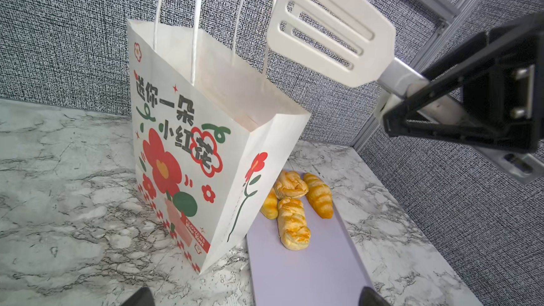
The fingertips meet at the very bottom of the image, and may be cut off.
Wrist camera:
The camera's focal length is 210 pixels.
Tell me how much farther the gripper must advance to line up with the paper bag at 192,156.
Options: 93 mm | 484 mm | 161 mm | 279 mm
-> 161 mm
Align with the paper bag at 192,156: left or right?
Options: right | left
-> left
